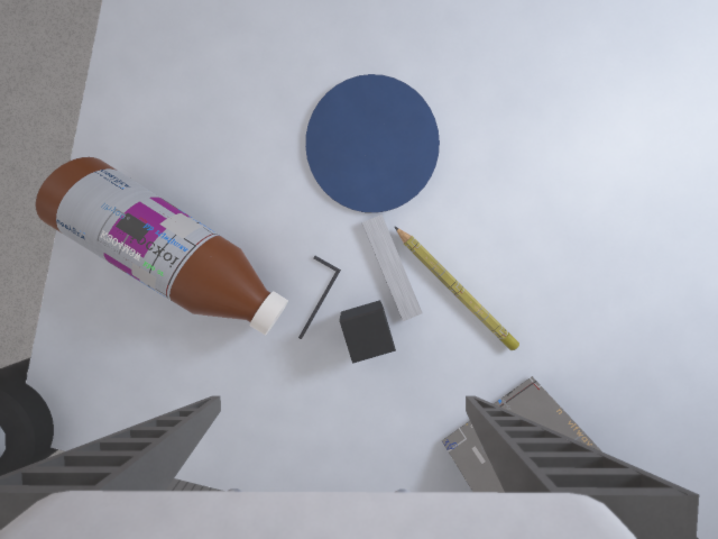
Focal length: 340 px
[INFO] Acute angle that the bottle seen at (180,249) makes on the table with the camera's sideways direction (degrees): 33
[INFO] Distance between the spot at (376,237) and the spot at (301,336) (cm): 10
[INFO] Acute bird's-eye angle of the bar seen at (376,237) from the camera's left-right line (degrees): 67
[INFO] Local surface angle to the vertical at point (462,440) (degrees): 43
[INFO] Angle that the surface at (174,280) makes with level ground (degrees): 13
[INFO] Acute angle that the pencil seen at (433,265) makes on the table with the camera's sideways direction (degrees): 44
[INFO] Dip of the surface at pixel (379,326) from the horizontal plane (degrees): 1
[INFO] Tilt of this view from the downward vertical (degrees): 5
